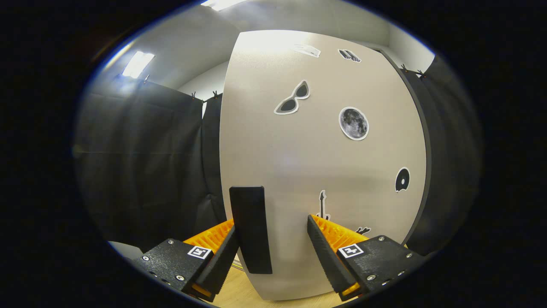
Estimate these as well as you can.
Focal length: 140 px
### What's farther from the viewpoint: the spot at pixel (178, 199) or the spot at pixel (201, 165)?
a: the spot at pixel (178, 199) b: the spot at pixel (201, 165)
b

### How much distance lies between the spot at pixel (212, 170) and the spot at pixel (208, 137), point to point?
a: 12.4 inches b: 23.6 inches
a

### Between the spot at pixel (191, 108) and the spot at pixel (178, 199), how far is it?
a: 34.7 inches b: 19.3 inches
a

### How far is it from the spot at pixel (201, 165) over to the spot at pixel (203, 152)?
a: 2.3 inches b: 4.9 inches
b

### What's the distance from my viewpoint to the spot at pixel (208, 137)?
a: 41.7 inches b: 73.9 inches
a

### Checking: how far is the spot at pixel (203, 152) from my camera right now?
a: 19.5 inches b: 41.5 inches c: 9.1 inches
b

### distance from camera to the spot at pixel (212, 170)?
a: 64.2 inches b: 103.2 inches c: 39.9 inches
c

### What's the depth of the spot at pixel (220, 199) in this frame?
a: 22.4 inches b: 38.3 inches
b

